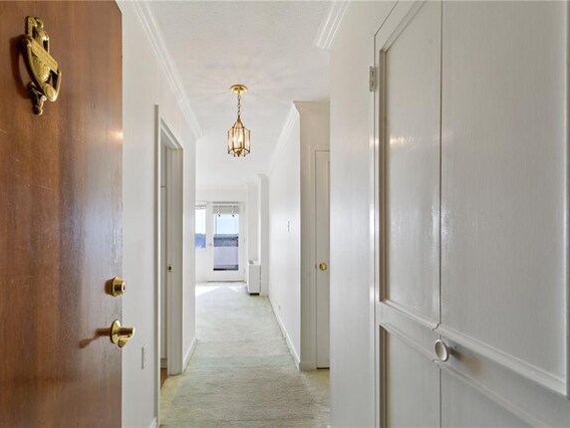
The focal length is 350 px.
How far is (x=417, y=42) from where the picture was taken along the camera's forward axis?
1.09 meters

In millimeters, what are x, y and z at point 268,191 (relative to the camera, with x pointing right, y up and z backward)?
(-339, 456, -7058)

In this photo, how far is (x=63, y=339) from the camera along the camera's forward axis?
779 millimetres

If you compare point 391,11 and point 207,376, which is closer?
point 391,11

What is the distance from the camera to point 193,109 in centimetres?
335

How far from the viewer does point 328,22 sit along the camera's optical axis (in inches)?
75.7

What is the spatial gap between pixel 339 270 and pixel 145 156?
1286 mm

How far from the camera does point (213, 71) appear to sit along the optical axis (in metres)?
2.56

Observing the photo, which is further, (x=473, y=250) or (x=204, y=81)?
(x=204, y=81)

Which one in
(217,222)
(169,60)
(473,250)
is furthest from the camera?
(217,222)

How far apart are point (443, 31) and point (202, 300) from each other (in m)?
6.10

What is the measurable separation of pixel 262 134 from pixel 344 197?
269 centimetres

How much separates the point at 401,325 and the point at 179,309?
2.40m

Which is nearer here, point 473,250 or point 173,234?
point 473,250

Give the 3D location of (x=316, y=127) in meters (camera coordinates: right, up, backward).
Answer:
(0.30, 0.82, -3.33)

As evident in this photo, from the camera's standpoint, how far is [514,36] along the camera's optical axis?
698 millimetres

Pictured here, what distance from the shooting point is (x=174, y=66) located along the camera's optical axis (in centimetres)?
246

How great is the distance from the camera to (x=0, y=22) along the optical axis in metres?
0.58

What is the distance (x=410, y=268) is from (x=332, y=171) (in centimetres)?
107

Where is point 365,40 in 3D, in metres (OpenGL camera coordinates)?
(0.34, 0.74, -1.51)

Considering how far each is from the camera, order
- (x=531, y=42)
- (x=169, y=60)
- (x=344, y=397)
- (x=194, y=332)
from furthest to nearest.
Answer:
1. (x=194, y=332)
2. (x=169, y=60)
3. (x=344, y=397)
4. (x=531, y=42)

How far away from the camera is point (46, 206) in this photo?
0.72 meters

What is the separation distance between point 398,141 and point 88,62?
3.18 feet
